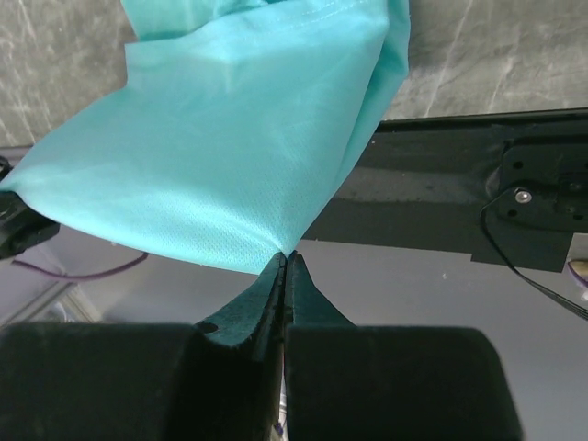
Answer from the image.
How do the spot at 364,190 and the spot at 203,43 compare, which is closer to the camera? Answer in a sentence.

The nearer to the camera, of the spot at 364,190 and the spot at 203,43, is the spot at 203,43.

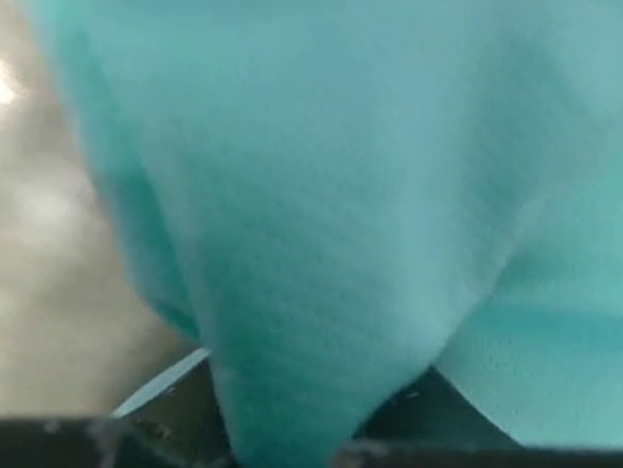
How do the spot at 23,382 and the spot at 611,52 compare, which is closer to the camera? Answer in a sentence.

The nearer to the camera, of the spot at 23,382 and the spot at 611,52, is the spot at 611,52.

